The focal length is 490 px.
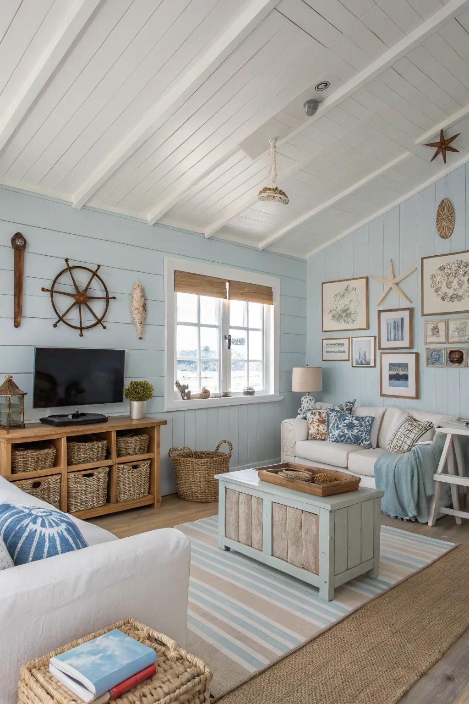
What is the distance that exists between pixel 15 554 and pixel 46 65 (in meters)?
2.48

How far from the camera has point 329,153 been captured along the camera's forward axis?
4203mm

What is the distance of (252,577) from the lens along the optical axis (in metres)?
2.83

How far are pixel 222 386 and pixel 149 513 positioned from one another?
5.27 feet

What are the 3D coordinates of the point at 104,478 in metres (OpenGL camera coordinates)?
(-1.02, -0.98, -3.80)

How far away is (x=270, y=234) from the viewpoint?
17.7 feet

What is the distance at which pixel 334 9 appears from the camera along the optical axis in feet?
9.11

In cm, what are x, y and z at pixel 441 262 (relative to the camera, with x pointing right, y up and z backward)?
(204, 88, -480)

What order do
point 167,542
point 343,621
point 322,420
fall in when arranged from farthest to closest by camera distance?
point 322,420
point 343,621
point 167,542

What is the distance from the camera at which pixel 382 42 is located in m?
3.11

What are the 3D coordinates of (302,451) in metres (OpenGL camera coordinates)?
(0.68, -1.00, -4.90)

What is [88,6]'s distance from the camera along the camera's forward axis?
92.1 inches

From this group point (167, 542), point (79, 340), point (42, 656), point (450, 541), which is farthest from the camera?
point (79, 340)

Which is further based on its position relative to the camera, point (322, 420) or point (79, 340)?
point (322, 420)

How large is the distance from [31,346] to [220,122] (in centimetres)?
216

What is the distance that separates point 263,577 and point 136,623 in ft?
5.38

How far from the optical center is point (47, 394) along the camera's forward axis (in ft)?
12.1

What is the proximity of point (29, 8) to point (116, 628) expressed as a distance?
2724 millimetres

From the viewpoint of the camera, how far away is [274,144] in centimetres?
376

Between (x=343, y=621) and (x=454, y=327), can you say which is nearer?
(x=343, y=621)

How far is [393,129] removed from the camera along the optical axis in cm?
405

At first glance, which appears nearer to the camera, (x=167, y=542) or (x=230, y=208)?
(x=167, y=542)

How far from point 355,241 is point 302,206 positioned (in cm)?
92
